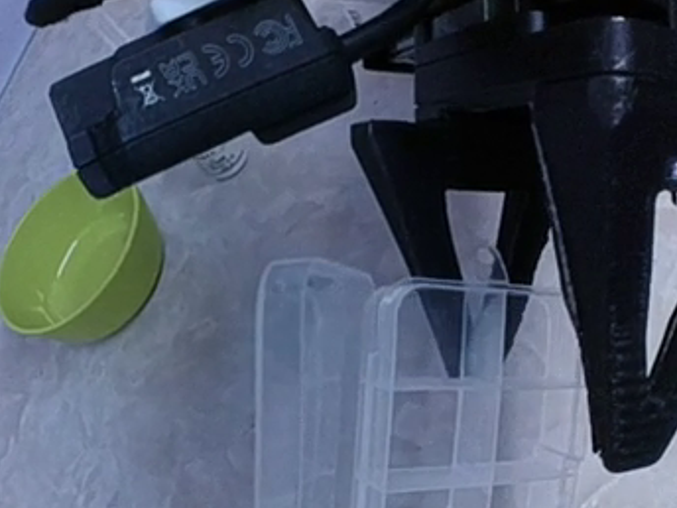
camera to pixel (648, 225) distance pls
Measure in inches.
4
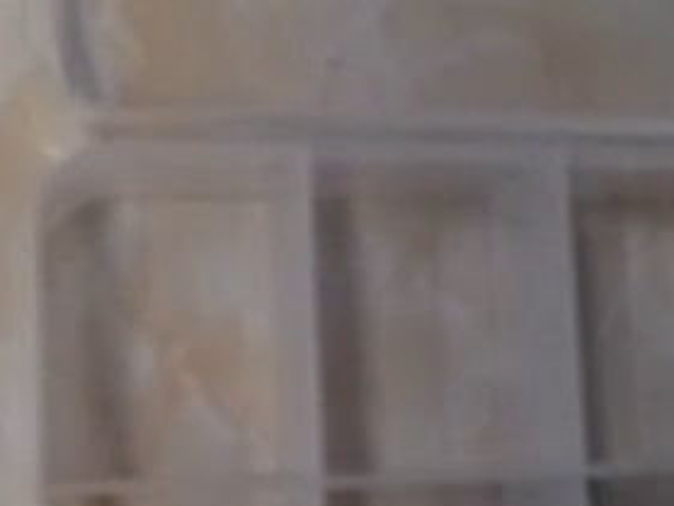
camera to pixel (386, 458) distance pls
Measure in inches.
5
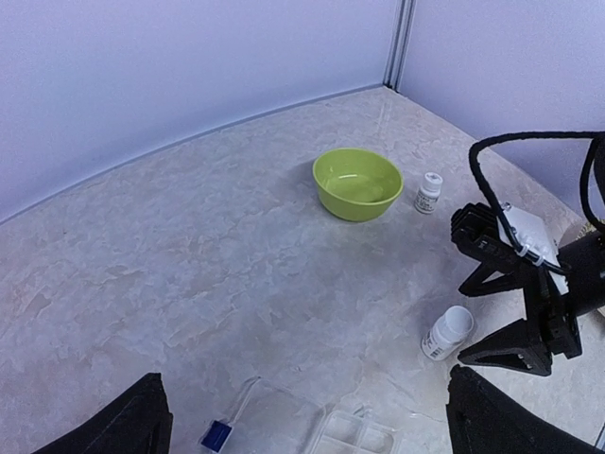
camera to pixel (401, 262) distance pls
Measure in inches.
15
